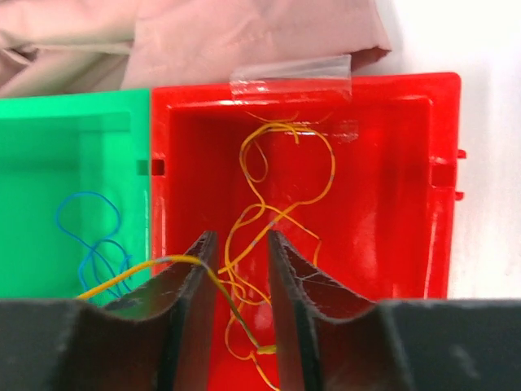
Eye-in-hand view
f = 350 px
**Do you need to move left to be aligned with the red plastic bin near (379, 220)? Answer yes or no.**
No.

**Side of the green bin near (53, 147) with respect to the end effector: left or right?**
left

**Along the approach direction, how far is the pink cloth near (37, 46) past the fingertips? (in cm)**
13.5

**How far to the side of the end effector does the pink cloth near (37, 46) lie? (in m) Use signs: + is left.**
0.132

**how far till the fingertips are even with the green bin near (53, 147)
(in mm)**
94

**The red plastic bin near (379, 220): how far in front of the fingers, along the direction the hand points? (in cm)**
3.2

